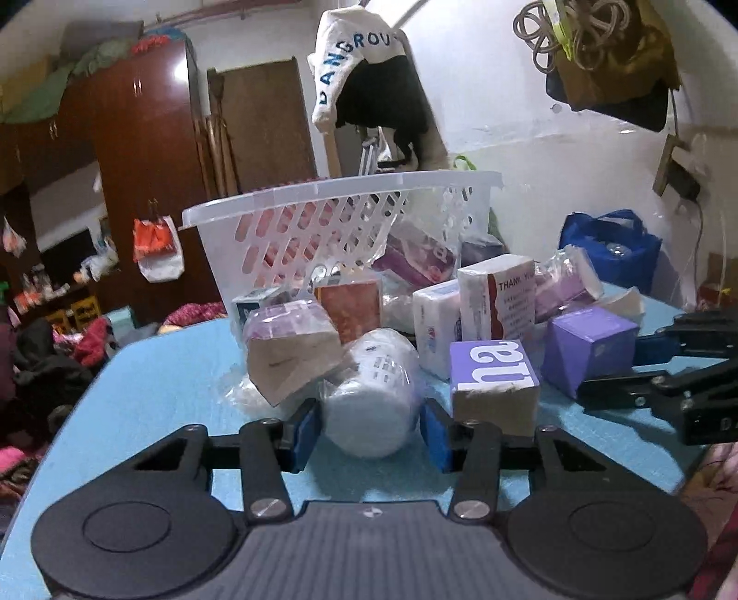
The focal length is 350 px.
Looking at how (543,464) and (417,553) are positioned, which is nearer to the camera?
(417,553)

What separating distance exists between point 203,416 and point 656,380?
0.26 metres

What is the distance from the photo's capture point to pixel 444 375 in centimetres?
21.5

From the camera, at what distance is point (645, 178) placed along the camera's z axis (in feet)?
1.67

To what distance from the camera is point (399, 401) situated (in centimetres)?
13.9

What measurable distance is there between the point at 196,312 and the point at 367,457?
1.22m

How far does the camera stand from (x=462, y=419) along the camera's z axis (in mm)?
145

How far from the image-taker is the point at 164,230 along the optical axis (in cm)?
198.2

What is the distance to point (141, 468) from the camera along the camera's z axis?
70mm

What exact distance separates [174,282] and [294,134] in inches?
62.01

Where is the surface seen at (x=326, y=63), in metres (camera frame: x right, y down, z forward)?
(-0.162, -1.011, 1.015)

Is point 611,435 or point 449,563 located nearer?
point 449,563

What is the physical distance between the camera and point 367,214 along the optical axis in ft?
0.84

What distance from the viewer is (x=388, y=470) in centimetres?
15.2

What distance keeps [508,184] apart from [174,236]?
6.810ft

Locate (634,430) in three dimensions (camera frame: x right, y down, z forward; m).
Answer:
(0.141, 0.054, 0.138)

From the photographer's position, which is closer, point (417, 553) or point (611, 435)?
point (417, 553)

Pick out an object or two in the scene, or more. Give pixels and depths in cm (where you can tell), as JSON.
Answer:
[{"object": "white plastic basket", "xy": [332, 208], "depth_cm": 24.9}, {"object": "blue table", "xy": [152, 369], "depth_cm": 28.2}, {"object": "white plastic-wrapped roll", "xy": [369, 396], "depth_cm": 13.7}, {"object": "jacket", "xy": [369, 78], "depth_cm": 112.0}, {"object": "blue bag", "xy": [610, 249]}]
